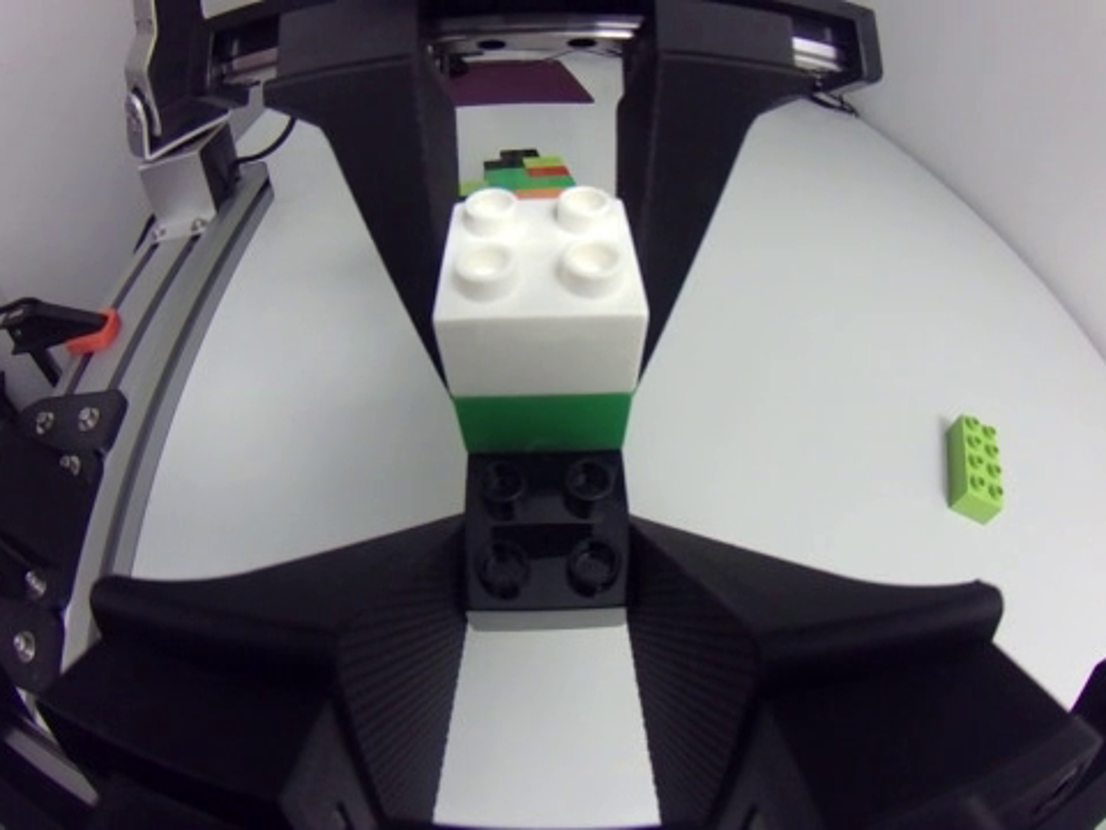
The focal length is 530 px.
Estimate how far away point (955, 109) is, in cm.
53.0
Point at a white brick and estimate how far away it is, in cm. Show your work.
Position in the image: (542, 303)
Endpoints: (438, 294), (640, 289)
Apparent size = sqrt((640 - 438)^2 + (294 - 289)^2) = 202 px
Real size ≈ 3.0 cm
Distance from the camera = focal length * real size / apparent size = 530 * 3.0 / 202 = 7.9 cm
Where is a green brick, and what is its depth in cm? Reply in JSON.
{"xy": [978, 492], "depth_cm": 21.7}
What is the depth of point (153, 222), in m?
0.33
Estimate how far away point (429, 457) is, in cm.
24.3
